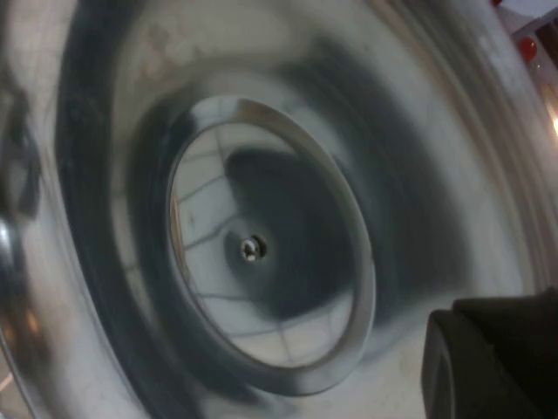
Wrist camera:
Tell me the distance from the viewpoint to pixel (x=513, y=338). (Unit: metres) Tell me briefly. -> The camera is separated from pixel (x=513, y=338) by 0.103 metres.
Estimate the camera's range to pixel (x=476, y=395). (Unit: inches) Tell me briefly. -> The depth of pixel (x=476, y=395) is 3.1 inches.
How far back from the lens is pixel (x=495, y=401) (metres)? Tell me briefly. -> The range from the camera to pixel (x=495, y=401) is 0.077 metres.
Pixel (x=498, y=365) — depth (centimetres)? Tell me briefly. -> Pixel (x=498, y=365) appears at a camera distance of 8.6 centimetres.
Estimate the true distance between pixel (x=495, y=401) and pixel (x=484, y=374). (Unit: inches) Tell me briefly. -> A string stretched from pixel (x=495, y=401) to pixel (x=484, y=374) would measure 0.3 inches.
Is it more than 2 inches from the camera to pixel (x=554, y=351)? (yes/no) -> yes
